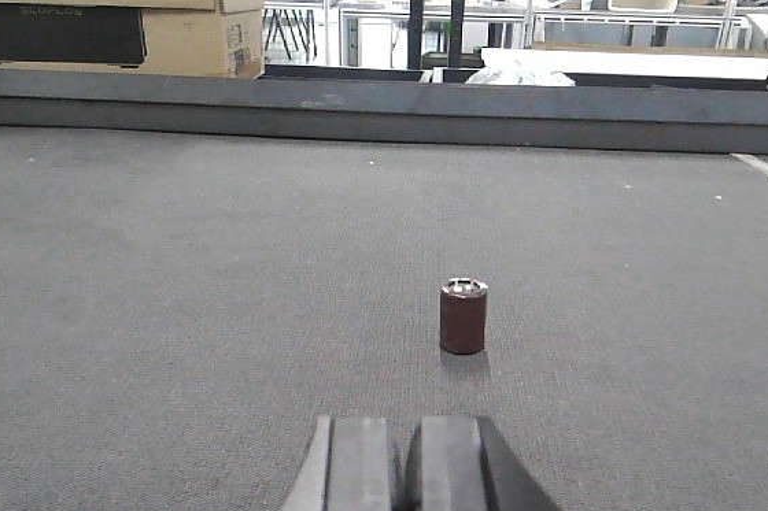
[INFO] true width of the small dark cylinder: 28 millimeters.
